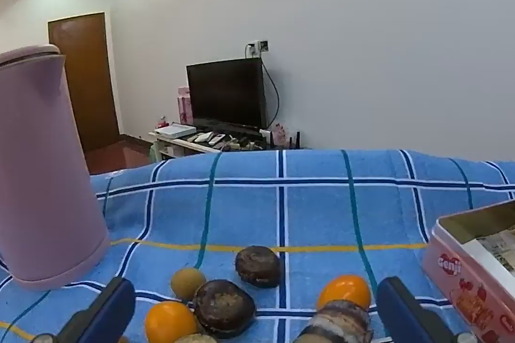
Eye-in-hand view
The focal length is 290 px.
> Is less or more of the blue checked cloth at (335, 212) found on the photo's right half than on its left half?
more
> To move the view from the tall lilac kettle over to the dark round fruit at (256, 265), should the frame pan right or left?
right
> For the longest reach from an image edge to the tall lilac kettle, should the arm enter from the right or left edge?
right
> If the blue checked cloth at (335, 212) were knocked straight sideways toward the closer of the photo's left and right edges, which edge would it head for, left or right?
right
